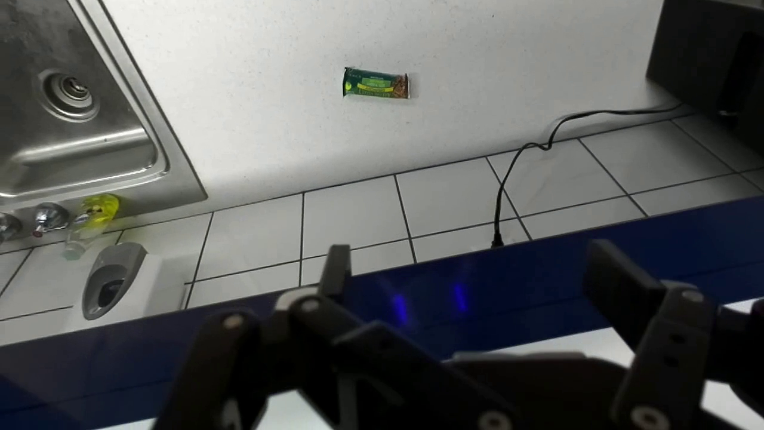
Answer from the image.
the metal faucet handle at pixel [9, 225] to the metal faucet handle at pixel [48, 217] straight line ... 8.8 cm
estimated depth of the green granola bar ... 78.7 cm
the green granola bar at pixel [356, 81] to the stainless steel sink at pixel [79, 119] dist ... 59.2 cm
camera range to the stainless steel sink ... 89.9 cm
